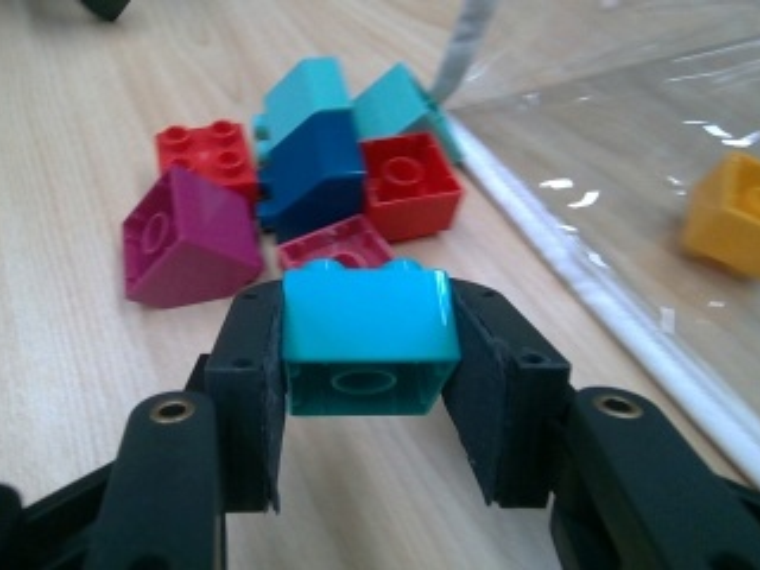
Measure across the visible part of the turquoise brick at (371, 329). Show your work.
Actual size ~ 3.0 cm
Edge pixels: (371, 269), (371, 414)
Size in pixels = 414 - 269 = 145 px
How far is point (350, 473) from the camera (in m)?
0.138
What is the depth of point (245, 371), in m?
0.071
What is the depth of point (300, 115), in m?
0.182
